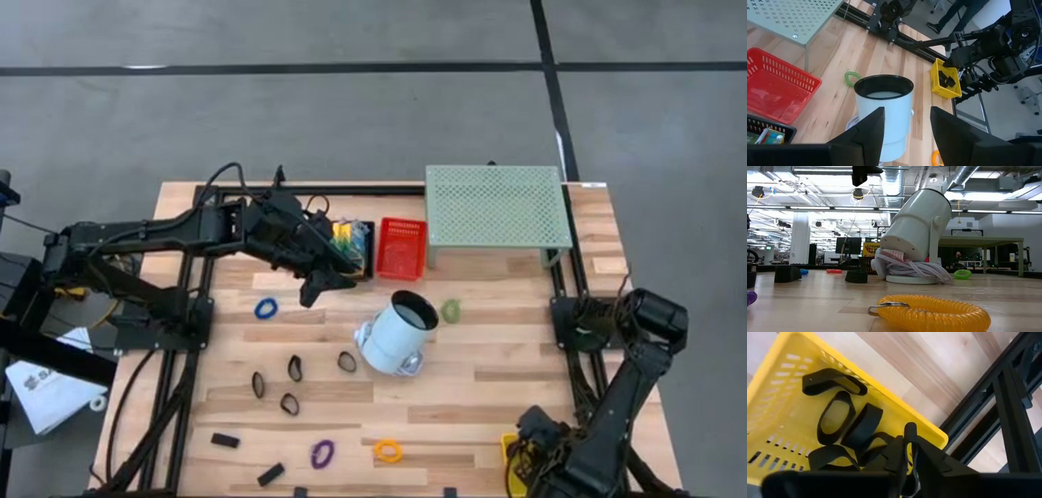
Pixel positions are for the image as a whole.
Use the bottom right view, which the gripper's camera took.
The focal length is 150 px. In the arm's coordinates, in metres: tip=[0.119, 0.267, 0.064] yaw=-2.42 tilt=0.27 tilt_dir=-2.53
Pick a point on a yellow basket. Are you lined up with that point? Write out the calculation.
Yellow basket: at (798, 378)
Where the gripper would land: (886, 408)
Error right in the picture ≈ -0.082 m
Error up in the picture ≈ 0.039 m
Picture right, in the arm's axes = (cos(yaw), sin(yaw)) = (cos(-2.42), sin(-2.42)) = (-0.751, -0.661)
Picture up, in the arm's axes = (-sin(yaw), cos(yaw)) = (0.661, -0.751)
Move = error right × picture right + error up × picture up = -0.082 × (-0.751, -0.661) + 0.039 × (0.661, -0.751) = (0.087, 0.025) m
Goal = tip + move = (0.119, 0.267) + (0.087, 0.025) = (0.206, 0.292) m
Distance to move = √(0.087² + 0.025²) = 0.091 m
Lined up (within 0.02 m)? 0.091 ≥ 0.02, so no
